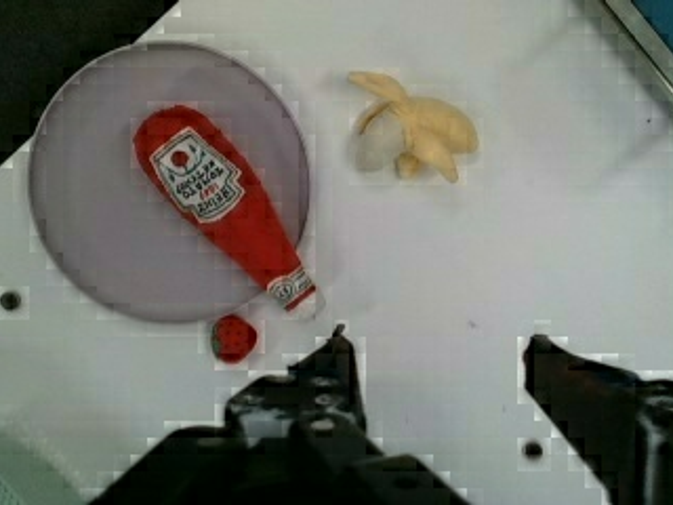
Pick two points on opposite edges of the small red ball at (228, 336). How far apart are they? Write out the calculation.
Physical span ≈ 3.8 cm
Opposite edges: (215, 322), (246, 354)
Span in the image = sqrt((246 - 215)^2 + (354 - 322)^2) = 45 px
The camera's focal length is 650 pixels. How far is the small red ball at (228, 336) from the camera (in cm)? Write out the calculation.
Depth = focal length * physical span / span in the image = 650 * 3.8 / 45 = 54.9 cm
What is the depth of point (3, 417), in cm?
55.8
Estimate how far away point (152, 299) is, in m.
0.552
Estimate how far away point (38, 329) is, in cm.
55.9
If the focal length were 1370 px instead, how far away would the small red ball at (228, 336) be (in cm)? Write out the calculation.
Depth = focal length * physical span / span in the image = 1370 * 3.8 / 45 = 115.7 cm
